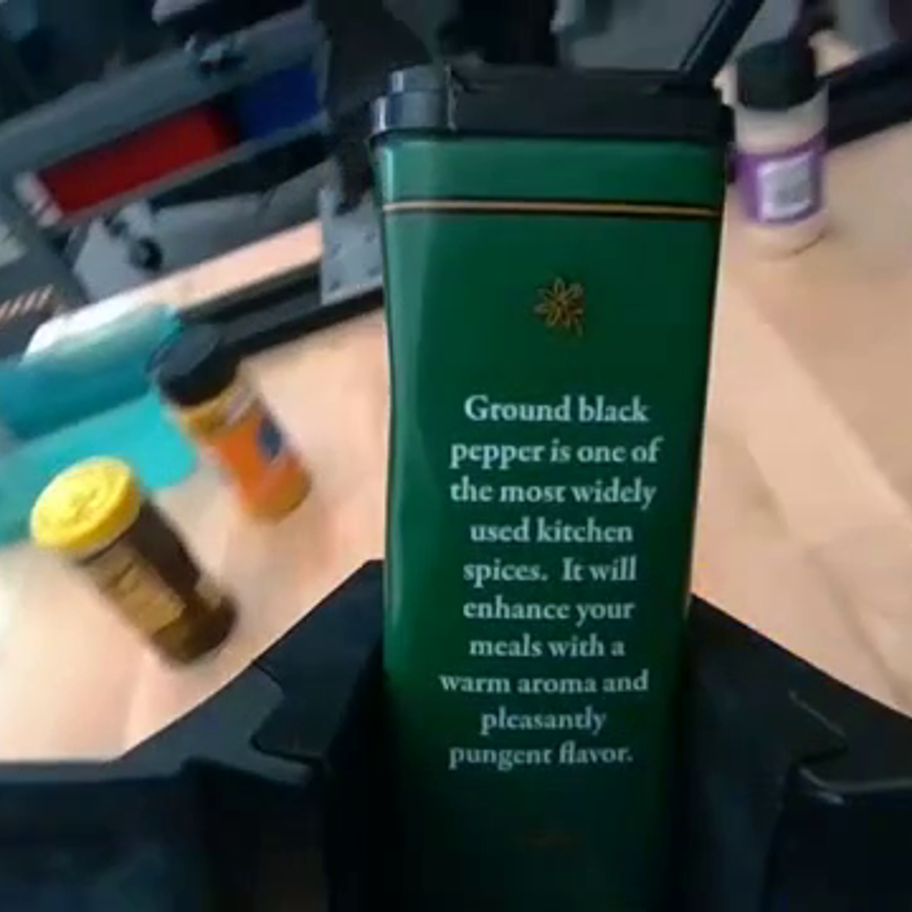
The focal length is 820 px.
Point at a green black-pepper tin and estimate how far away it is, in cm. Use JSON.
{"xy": [551, 434], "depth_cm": 7.0}
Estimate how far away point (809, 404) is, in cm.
40.6
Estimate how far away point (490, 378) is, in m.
0.07
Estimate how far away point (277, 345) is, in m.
0.61
